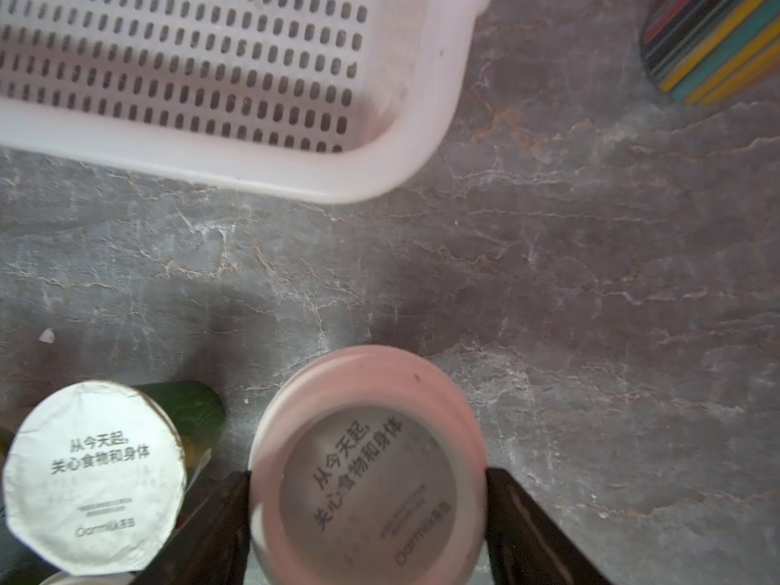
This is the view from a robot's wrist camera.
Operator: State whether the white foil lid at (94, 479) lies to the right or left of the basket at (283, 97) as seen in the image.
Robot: left
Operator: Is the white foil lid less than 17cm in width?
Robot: Yes.
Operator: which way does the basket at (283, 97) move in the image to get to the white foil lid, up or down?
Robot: down
